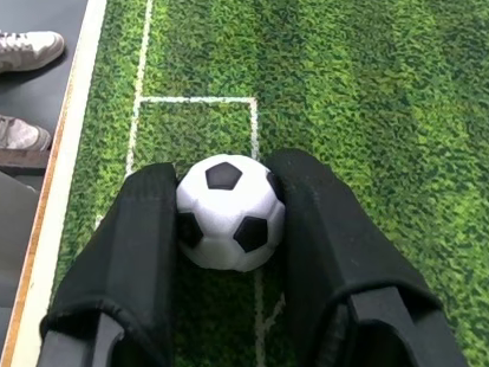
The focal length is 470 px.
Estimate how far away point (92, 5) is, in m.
0.127
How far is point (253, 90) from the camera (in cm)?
11.4
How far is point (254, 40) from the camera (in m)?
0.122
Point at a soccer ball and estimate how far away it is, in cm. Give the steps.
Position in the image: (232, 212)
Opposite edges: (230, 155), (230, 270)
Size in the image = 270 − 155 = 115 px
Real size ≈ 2.0 cm
Distance from the camera = focal length × real size / size in the image = 470 × 2.0 / 115 = 8.2 cm
